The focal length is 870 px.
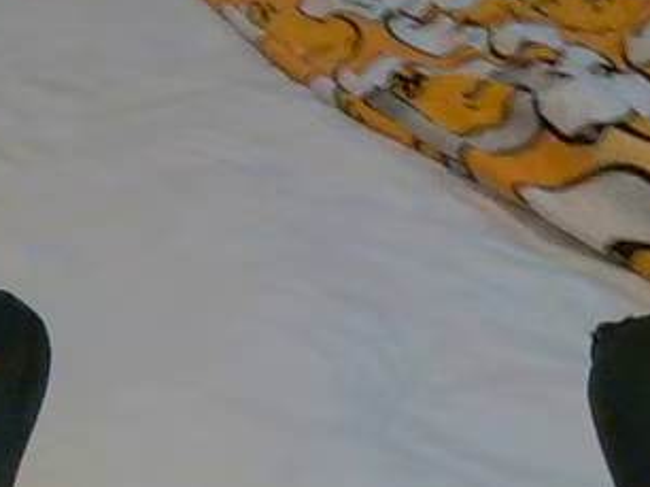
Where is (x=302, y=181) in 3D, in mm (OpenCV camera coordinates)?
(-16, -41, 597)

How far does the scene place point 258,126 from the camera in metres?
0.673

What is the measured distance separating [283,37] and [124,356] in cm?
47.2

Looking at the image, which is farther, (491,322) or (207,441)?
(491,322)

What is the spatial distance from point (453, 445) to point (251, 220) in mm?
220

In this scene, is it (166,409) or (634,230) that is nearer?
(166,409)

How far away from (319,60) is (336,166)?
0.188m

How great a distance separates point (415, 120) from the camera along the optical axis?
0.654 meters

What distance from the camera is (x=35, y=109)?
2.292 feet

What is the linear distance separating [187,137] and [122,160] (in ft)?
0.191

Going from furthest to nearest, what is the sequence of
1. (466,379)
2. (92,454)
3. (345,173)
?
1. (345,173)
2. (466,379)
3. (92,454)

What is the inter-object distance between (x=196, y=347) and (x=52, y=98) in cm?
37.1

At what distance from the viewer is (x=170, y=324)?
1.491 feet

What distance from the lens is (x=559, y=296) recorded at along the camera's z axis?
1.588 ft

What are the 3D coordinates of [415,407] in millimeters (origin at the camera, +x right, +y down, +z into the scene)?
(41, 77, 407)

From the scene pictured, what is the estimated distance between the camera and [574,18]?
87.4cm

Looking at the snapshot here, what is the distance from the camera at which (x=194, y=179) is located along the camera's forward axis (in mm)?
599

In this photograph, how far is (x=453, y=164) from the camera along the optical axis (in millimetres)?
615

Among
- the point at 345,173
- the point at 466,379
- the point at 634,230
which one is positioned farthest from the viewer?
the point at 345,173

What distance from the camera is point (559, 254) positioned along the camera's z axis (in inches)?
20.52

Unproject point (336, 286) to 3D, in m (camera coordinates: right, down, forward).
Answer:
(0.006, 0.025, 0.490)

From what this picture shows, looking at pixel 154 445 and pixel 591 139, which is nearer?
pixel 154 445

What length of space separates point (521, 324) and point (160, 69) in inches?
17.92
